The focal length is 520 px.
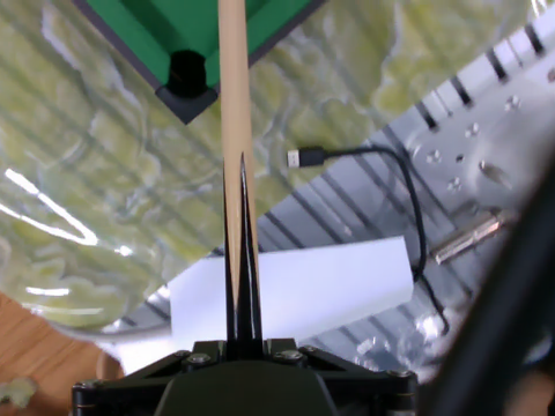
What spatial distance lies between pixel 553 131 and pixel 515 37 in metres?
0.10

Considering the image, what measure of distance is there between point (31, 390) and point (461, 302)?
197.9 centimetres

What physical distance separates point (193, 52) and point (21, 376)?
2042mm

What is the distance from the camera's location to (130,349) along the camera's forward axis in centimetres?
69.9

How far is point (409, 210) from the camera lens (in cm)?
62.3

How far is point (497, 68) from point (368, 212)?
7.85 inches

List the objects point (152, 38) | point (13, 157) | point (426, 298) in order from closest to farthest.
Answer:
point (152, 38)
point (13, 157)
point (426, 298)

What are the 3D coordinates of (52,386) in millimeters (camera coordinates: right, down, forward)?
(-928, 738, 2109)

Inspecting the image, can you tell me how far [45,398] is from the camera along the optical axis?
7.035ft

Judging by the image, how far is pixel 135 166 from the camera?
554 millimetres

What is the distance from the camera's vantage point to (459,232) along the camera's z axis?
580mm

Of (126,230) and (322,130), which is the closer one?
(322,130)

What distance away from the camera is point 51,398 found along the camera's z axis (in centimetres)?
215.0

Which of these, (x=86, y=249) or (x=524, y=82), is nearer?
(x=524, y=82)

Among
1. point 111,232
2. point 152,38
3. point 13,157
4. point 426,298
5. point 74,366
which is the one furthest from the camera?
point 74,366

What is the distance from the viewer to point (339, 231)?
631 millimetres

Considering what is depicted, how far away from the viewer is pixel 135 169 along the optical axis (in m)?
0.56

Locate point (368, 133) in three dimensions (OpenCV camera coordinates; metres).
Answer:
(0.096, -0.079, 0.560)

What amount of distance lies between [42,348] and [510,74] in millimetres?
1962

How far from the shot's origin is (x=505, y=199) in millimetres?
546

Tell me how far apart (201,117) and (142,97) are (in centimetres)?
6.1

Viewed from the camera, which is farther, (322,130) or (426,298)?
(426,298)

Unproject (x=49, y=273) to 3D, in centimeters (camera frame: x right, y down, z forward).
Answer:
(-27.5, 7.9, 61.6)
